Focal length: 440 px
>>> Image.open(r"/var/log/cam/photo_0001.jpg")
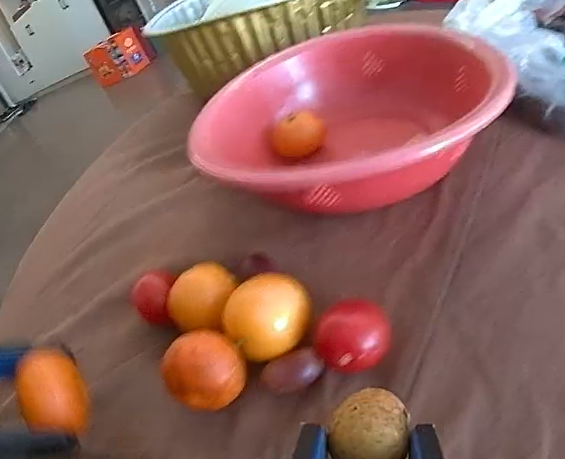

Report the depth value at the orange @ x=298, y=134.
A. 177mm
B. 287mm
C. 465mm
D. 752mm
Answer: B
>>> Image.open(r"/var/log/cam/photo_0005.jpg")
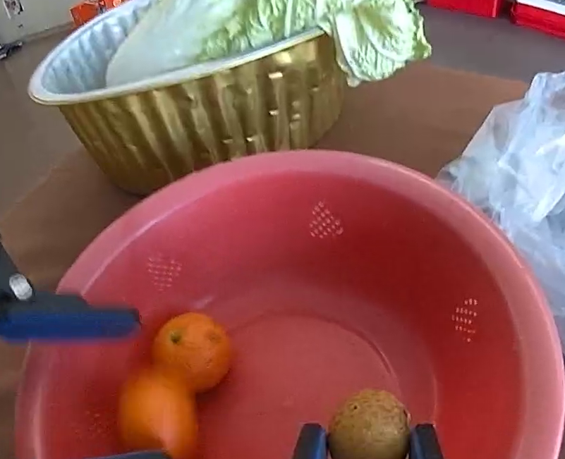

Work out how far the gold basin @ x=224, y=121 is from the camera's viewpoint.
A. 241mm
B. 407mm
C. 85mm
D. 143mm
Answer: A
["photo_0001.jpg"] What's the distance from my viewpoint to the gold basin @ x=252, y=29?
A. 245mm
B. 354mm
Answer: B
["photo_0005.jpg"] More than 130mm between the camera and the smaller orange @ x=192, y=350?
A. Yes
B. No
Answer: A
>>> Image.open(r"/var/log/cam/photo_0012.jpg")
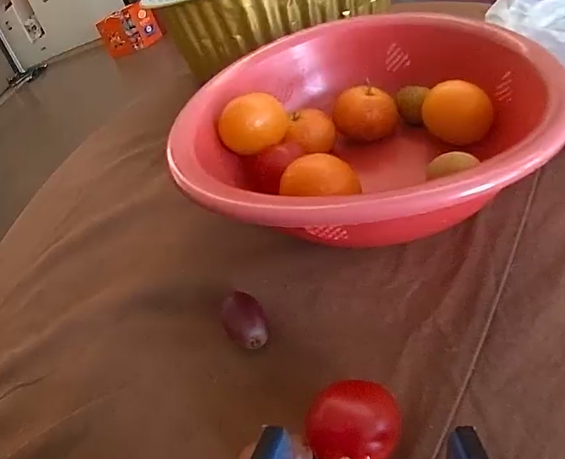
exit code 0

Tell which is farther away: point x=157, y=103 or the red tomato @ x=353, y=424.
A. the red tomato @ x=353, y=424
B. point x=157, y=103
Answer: B
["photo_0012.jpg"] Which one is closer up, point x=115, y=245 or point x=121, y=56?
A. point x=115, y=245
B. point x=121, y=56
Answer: A
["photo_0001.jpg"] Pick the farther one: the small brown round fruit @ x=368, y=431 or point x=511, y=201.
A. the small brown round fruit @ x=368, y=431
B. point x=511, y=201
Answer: B
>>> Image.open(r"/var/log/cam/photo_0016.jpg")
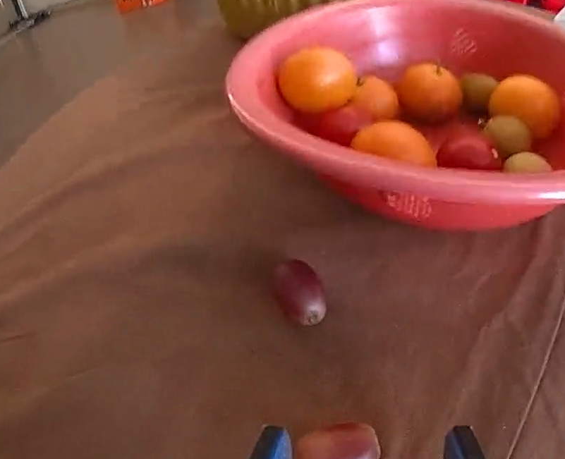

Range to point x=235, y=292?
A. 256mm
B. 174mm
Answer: B
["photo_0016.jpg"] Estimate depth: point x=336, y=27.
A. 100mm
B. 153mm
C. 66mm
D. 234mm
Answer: D
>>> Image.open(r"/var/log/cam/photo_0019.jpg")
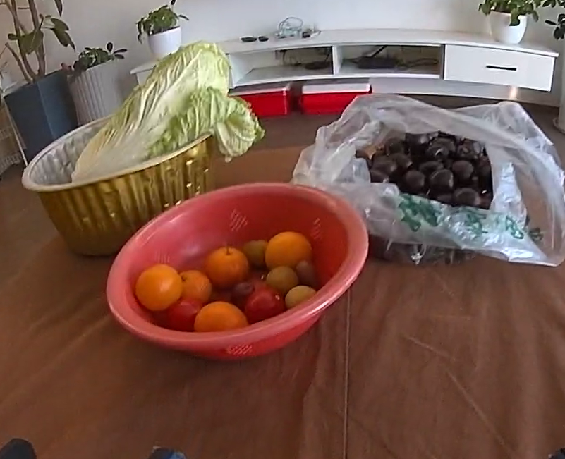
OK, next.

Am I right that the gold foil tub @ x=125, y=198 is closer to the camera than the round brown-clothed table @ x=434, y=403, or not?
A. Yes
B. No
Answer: B
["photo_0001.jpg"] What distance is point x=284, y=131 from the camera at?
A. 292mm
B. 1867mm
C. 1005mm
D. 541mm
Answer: A
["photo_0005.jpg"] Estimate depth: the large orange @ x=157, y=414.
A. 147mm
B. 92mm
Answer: A
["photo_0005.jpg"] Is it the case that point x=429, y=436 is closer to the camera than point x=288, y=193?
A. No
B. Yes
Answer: B
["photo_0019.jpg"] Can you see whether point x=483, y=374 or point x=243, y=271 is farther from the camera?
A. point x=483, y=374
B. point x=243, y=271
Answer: B
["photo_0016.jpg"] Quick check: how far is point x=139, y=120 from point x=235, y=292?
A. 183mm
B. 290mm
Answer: A
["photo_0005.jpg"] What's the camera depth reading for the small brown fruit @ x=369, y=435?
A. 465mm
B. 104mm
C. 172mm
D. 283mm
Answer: B
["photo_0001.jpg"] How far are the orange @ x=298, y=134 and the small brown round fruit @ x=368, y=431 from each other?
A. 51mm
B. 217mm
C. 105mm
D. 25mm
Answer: B
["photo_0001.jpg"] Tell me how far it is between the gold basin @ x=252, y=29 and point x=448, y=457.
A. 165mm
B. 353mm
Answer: B
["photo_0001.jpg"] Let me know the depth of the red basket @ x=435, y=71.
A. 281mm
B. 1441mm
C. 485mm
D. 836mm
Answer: A
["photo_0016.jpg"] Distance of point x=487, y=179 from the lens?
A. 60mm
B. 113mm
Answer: B
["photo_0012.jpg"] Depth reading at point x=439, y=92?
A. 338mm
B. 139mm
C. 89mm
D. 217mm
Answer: D
